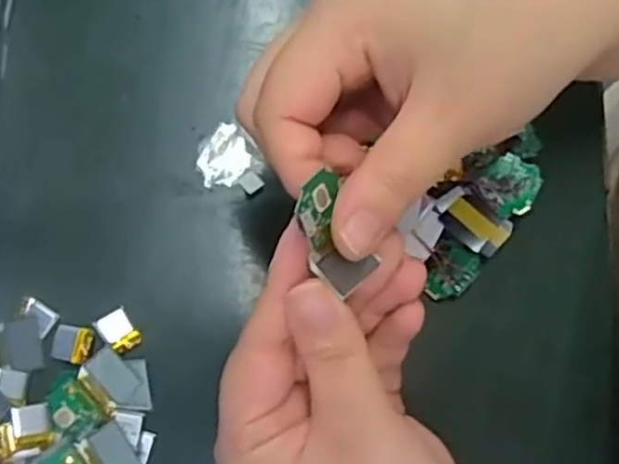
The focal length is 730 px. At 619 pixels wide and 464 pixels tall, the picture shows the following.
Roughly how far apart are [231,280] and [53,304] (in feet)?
0.247

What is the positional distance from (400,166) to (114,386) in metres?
0.152

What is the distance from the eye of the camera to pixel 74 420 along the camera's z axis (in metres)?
0.287

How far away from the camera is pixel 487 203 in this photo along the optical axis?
0.316m

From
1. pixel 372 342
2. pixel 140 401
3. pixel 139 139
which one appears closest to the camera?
pixel 372 342

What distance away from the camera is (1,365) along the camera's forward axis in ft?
0.960

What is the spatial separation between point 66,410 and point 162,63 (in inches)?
6.24

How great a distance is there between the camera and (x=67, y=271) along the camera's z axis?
0.306 m

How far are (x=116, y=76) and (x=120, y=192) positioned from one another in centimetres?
5.5

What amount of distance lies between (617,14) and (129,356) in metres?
0.219

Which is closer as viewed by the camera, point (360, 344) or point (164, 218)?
point (360, 344)

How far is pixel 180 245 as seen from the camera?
12.51 inches

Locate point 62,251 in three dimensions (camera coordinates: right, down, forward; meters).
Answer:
(-0.105, 0.008, 0.307)

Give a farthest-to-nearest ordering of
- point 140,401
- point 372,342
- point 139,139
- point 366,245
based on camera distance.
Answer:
point 139,139 → point 140,401 → point 372,342 → point 366,245

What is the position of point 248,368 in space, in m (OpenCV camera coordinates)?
(-0.019, 0.043, 0.229)

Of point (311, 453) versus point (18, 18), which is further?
point (18, 18)

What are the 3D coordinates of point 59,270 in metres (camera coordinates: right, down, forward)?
(-0.106, 0.016, 0.305)

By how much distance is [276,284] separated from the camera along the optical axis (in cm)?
22.6

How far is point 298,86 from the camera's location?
223 millimetres

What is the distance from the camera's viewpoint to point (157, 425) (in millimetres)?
295

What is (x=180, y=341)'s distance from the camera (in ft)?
1.010

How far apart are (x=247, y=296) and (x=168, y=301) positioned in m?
0.034

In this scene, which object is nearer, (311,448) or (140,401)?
(311,448)
